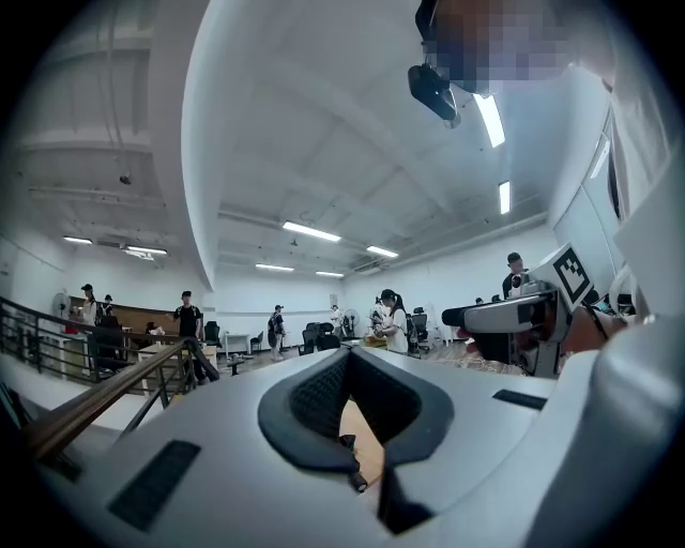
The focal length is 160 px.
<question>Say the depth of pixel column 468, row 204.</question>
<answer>149.4 inches</answer>
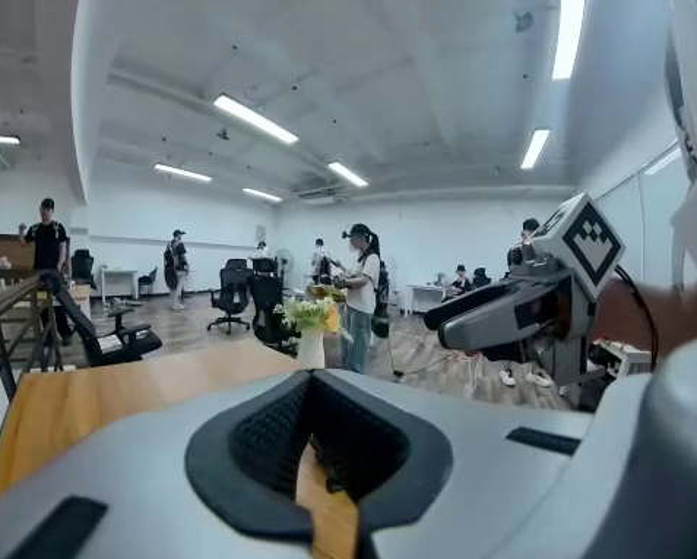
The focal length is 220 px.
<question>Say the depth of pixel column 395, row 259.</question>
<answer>220.3 inches</answer>
